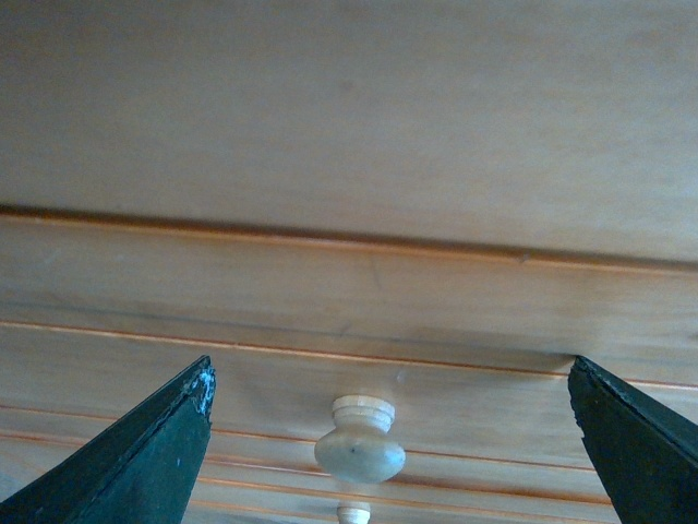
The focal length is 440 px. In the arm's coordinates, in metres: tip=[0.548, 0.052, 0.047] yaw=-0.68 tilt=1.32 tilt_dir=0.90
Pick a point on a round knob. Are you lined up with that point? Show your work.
Round knob: pixel (357, 453)
Where the gripper would land if it went straight down: (383, 364)
Offset right in the picture ≈ -0.006 m
Offset up in the picture ≈ -0.009 m
Picture right, in the arm's axes = (cos(yaw), sin(yaw)) = (cos(-0.68), sin(-0.68)) = (0.778, -0.629)
Picture up, in the arm's axes = (-sin(yaw), cos(yaw)) = (0.629, 0.778)
Move = offset right × picture right + offset up × picture up = -0.006 × (0.778, -0.629) + (-0.009) × (0.629, 0.778) = (-0.010, -0.003) m
Goal = tip + move = (0.548, 0.052) + (-0.010, -0.003) = (0.538, 0.049) m
Distance to move = √((-0.010)² + (-0.003)²) = 0.010 m
Lined up (within 0.02 m)? 0.010 < 0.02, so yes
